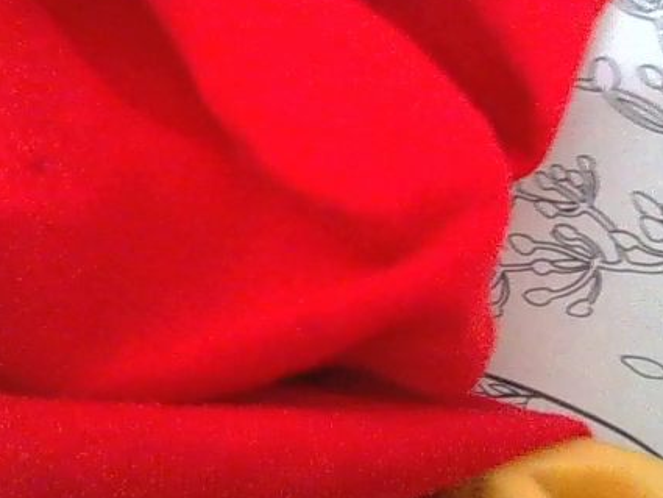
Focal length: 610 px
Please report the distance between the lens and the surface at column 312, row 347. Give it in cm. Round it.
Its depth is about 7 centimeters.

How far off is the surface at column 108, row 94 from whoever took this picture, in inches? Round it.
I'd say 3 inches.

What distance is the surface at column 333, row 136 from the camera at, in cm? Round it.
I'd say 7 centimeters.

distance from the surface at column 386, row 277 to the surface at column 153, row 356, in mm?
My estimate is 27 millimeters.

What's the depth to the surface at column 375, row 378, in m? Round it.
0.08 meters.

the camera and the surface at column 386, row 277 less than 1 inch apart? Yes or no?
no

